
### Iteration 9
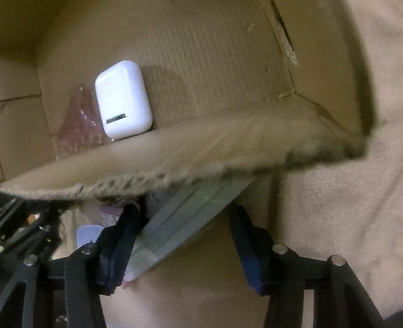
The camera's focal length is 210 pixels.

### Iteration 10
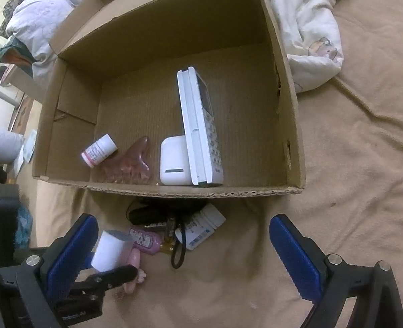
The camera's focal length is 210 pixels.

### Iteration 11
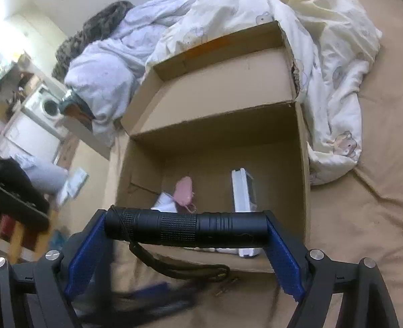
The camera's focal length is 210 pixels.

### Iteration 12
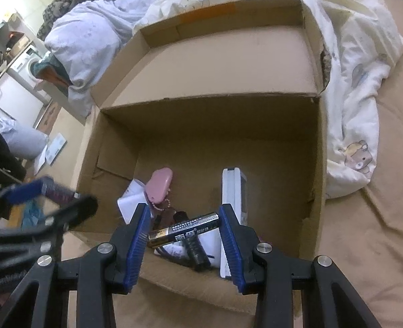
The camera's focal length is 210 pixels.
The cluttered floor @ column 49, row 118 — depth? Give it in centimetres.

186.1

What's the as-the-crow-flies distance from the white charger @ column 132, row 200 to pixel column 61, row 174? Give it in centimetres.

130.6

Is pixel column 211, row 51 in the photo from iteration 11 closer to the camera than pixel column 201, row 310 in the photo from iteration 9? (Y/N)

N

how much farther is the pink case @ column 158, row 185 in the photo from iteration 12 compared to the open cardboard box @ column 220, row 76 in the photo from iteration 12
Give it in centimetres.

8.7

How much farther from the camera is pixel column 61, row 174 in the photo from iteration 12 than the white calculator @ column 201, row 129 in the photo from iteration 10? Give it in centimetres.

103.7

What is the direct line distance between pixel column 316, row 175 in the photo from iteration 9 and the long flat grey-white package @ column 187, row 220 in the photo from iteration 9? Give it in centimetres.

7.0

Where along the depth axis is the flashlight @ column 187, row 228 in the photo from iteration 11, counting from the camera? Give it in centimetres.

10.2

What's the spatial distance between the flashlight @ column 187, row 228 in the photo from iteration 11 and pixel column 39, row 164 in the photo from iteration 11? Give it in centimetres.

209.8

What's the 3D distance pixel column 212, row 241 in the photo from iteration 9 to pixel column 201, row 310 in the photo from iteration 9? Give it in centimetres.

7.2

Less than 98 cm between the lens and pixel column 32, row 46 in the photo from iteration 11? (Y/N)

N

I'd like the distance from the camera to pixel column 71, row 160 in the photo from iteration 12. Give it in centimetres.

125.0

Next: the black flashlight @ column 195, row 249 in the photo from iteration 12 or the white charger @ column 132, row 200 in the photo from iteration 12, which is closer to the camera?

black flashlight

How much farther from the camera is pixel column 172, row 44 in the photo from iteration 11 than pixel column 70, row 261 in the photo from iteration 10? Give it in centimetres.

35.5

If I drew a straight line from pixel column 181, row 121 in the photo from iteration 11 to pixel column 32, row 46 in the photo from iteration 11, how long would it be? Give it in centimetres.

354.5

